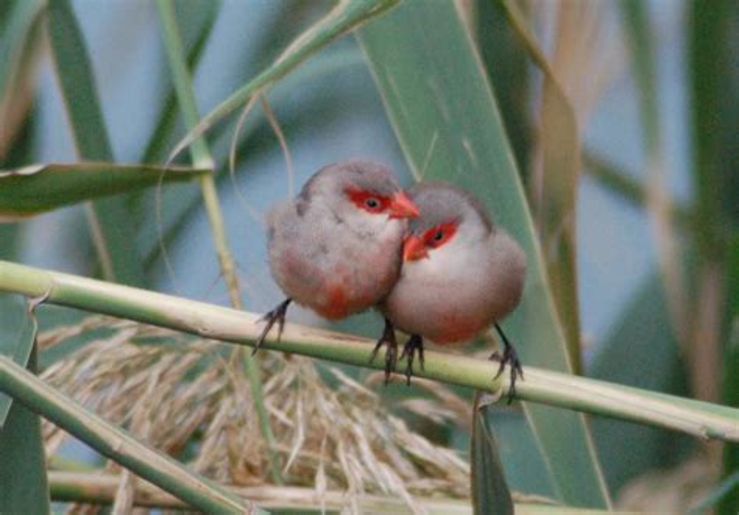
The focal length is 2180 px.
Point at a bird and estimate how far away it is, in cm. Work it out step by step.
Location: (452, 278)
Edge pixels: (409, 383), (462, 189)
Size in the image = sqrt((462 - 409)**2 + (383 - 189)**2) = 201 px
Actual size ~ 8.0 cm
Depth = focal length * actual size / size in the image = 2180 * 8.0 / 201 = 86.8 cm
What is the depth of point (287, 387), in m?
0.918
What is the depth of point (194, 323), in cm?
76.0
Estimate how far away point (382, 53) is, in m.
0.889
